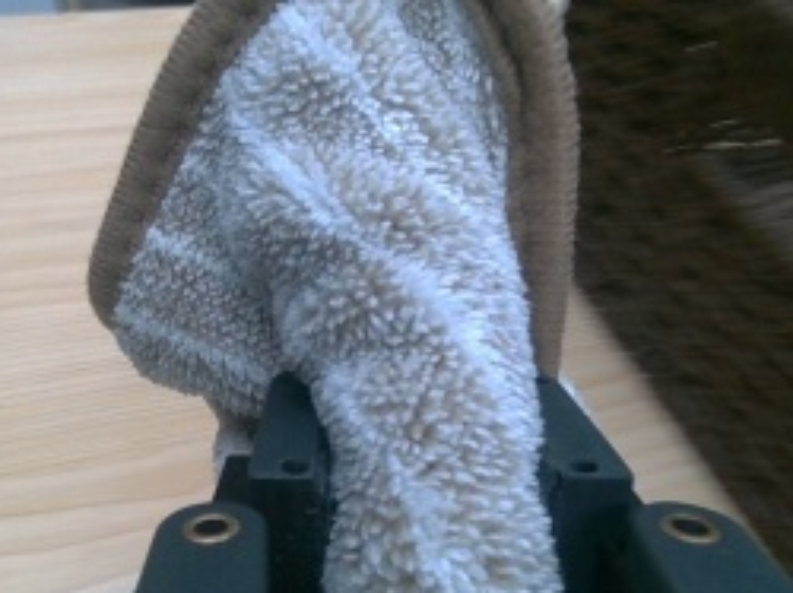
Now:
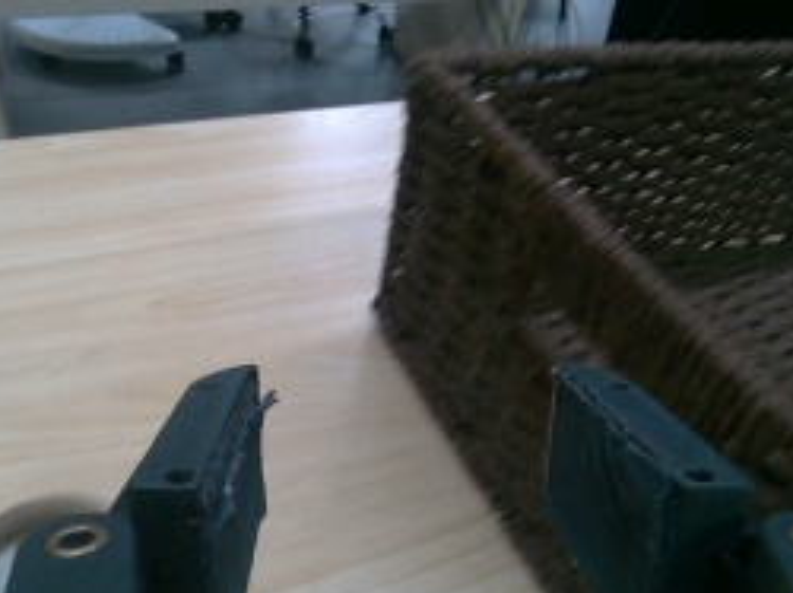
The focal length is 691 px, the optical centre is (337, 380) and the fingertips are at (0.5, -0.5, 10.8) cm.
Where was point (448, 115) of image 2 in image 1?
out of view
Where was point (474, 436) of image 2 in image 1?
[621, 294]
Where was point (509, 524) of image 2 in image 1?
[655, 383]
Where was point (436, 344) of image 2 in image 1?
[588, 206]
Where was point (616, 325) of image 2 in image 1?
out of view
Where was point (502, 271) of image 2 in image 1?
[684, 102]
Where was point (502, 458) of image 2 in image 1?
[657, 313]
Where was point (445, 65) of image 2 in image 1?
out of view
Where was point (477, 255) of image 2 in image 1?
[653, 94]
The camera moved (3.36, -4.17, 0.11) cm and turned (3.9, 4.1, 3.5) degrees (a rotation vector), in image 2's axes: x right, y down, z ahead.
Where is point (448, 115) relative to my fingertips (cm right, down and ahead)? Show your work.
In image 1: out of view, so can't triangulate
Estimated depth ≈ 23.6 cm
Right of the camera = (x - centre x) * depth / focal length = (448 - 337) * 23.6 / 691 = 3.8 cm
Down from the camera = (y - centre y) * depth / focal length = (115 - 380) * 23.6 / 691 = -9.1 cm
Offset = (right, down, depth) - fingertips = (3.8, -9.1, 23.6) - (0.5, -0.5, 10.8) = (3.3, -8.6, 12.8) cm
Is that point where the fingertips would close? no
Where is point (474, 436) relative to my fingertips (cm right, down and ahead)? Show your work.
In image 1: (621, 294)
Lens distortion: small
With the camera's turn undone = (621, 294) rotated by (-3.9, -4.1, -3.5) degrees = (559, 328)
Disparity in y = 328 - 436 = -108 px
Pixels from centre = 328 - 380 = -52 px
Depth = (focal length * move down - pixels from centre * move ahead) / disparity = (691 * (-4.17) - (-52) * 0.11) / (-108) = (-2881.47 - (-5.72)) / (-108) = -2875.75 / (-108) = 26.6 cm
Right of the camera = (x - centre x) * depth / focal length = (474 - 337) * 26.6 / 691 = 5.3 cm
Down from the camera = (y - centre y) * depth / focal length = (436 - 380) * 26.6 / 691 = 2.2 cm
Offset = (right, down, depth) - fingertips = (5.3, 2.2, 26.6) - (0.5, -0.5, 10.8) = (4.8, 2.7, 15.8) cm
Is that point where the fingertips would close? no
